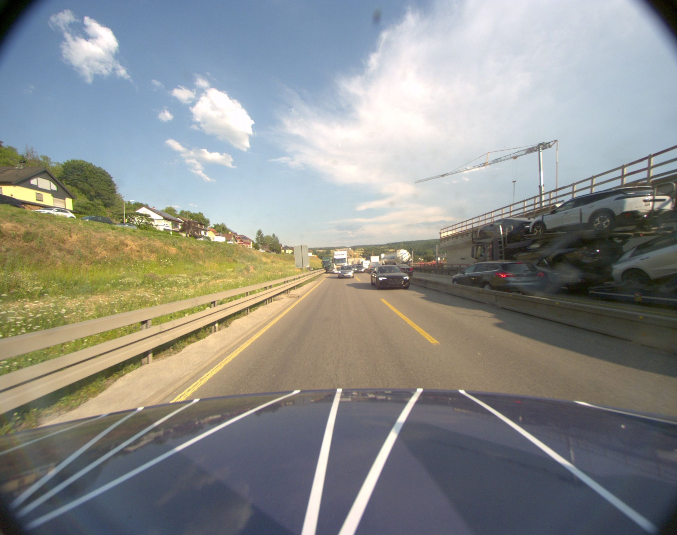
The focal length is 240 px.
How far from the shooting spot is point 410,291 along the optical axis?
43.9ft

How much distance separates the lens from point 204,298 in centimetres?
1010

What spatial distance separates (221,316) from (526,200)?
24012 mm

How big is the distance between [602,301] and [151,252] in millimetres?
37717

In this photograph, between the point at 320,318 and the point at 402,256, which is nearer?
the point at 320,318

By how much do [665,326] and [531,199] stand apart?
57.5 ft

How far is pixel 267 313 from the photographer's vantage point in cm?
829

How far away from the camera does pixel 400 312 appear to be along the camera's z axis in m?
8.03

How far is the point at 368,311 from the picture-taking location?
840 centimetres

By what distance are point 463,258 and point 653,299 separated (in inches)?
1094

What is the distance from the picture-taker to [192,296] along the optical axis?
10813mm

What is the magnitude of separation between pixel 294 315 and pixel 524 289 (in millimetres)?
7791

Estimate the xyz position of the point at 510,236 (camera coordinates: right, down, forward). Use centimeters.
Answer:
(889, -175, 1235)

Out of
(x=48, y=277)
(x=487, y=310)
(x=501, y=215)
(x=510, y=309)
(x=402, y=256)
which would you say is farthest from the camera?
(x=402, y=256)

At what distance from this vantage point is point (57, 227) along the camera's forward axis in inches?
795

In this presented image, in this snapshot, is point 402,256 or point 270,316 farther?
point 402,256

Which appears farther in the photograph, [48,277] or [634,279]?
[48,277]

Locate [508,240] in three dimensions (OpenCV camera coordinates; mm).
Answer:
(8838, -1528, 12427)

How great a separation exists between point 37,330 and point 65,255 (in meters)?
17.6

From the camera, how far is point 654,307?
6.63m

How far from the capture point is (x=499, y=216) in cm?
2319

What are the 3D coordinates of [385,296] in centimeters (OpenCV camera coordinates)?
(231, 132, 1201)

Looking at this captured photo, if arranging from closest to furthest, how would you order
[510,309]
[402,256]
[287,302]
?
[510,309] < [287,302] < [402,256]
